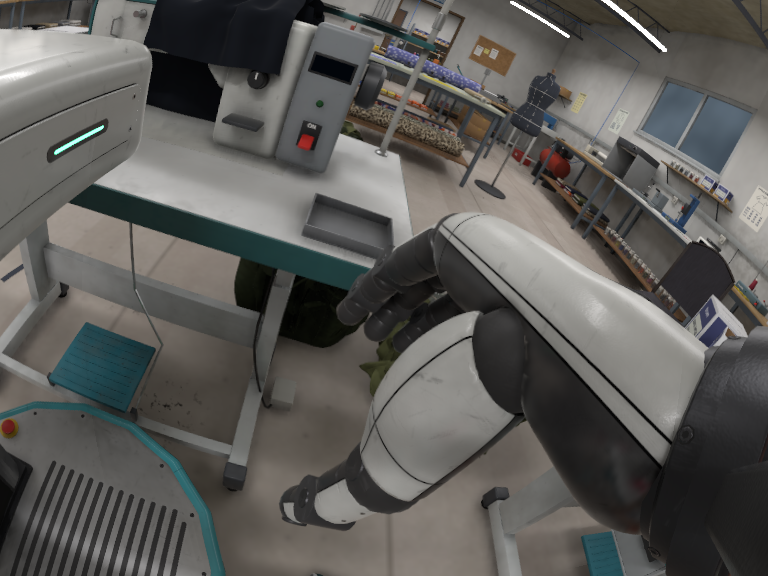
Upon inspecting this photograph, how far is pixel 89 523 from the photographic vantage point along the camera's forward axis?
1.457 feet

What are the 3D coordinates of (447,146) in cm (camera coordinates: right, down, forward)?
(61.3, -136.7, 350.9)

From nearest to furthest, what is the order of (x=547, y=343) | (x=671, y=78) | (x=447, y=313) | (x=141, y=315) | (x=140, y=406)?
(x=547, y=343) → (x=447, y=313) → (x=140, y=406) → (x=141, y=315) → (x=671, y=78)

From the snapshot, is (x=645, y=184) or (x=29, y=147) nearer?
(x=29, y=147)

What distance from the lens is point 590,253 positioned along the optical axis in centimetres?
390.4

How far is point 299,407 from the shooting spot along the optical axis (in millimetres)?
1142

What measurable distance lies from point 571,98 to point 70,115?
312.21 inches

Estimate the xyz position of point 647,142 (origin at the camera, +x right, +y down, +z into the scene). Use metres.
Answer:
(3.596, -1.985, 4.127)

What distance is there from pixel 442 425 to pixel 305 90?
21.98 inches

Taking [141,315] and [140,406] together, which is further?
[141,315]

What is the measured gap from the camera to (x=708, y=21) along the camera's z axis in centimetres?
265.6

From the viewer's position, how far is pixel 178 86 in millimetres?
610

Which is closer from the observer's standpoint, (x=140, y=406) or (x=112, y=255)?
(x=140, y=406)

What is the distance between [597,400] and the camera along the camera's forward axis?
7.1cm

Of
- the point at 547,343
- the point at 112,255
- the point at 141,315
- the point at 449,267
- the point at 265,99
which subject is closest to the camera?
the point at 547,343

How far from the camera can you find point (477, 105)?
317.7 cm

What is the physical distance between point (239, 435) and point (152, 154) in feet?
2.341

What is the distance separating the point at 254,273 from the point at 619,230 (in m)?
4.865

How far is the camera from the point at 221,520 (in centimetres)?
77.5

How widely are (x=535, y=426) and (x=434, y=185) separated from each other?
3.445 metres

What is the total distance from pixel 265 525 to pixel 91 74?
0.997m

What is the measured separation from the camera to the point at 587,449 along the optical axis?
0.071m

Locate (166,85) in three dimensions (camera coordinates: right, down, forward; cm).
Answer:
(-43.3, -40.3, 60.7)
